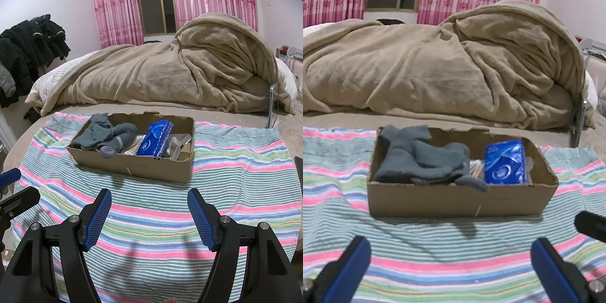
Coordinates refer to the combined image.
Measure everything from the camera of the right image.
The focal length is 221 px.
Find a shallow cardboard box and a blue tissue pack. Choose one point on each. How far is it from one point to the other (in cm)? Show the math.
Shallow cardboard box: pixel (461, 201), depth ≈ 27.3 cm
Blue tissue pack: pixel (503, 163), depth ≈ 29.8 cm
Gap in the image plane ≈ 7.8 cm
Depth gap = 29.8 - 27.3 = 2.5 cm
Total distance = sqrt(gap in the image plane^2 + depth gap^2) = sqrt(7.8^2 + 2.5^2) = 8.2 cm
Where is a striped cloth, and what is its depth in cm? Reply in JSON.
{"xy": [414, 273], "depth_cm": 23.7}
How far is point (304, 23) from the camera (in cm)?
176.2
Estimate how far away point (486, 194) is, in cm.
26.9
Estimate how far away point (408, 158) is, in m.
0.262
